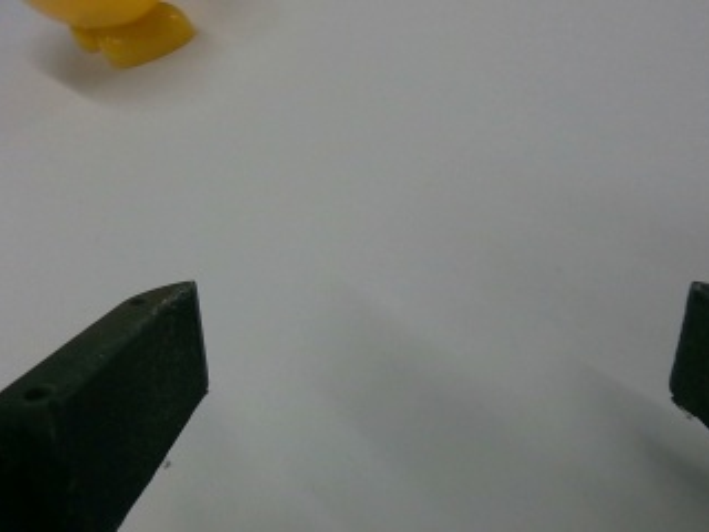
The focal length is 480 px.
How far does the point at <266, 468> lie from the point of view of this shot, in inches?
Its depth is about 4.8 inches.
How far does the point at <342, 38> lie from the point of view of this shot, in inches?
Its depth is about 9.7 inches.
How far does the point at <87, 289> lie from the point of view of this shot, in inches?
Its depth is about 7.0 inches.
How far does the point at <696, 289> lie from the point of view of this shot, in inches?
Its depth is about 3.1 inches.
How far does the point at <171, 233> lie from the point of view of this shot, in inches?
Its depth is about 7.3 inches.
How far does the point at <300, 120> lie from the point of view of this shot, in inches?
Its depth is about 8.3 inches.
